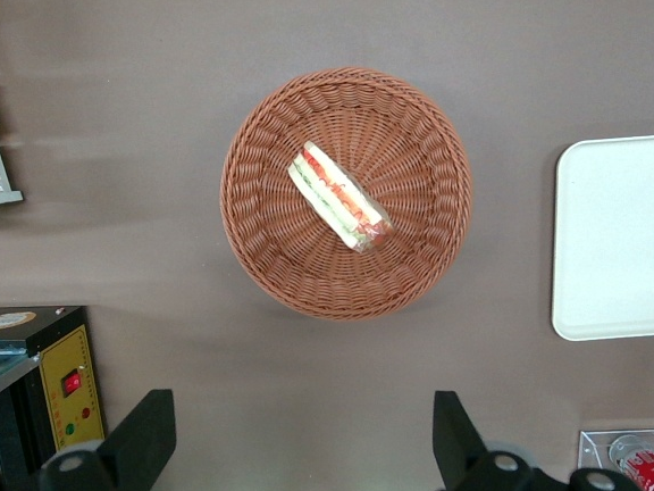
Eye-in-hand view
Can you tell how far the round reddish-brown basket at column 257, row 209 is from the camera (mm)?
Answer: about 560mm
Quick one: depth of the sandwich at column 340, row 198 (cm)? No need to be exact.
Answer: about 47cm
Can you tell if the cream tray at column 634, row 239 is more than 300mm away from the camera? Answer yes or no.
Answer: yes
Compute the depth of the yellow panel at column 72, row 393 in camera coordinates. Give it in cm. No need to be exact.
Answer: about 57cm
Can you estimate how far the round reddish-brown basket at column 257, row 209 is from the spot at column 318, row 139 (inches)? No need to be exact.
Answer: about 5in
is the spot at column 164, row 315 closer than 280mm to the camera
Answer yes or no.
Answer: no
